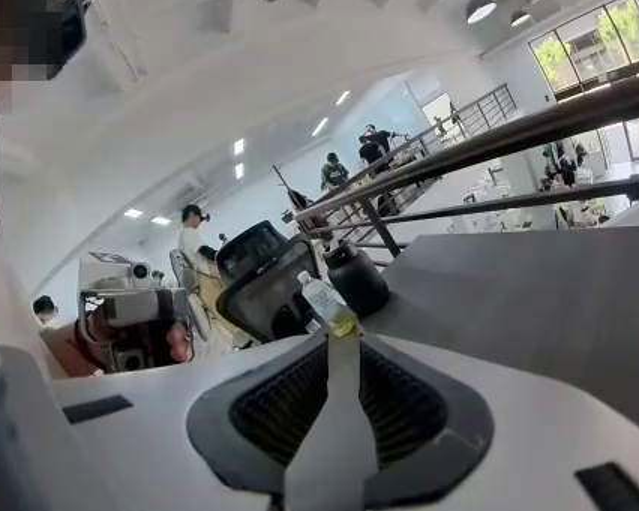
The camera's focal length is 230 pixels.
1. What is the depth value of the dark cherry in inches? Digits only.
Dark cherry not visible.
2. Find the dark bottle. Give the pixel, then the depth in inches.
x=359, y=277, 22.5 inches
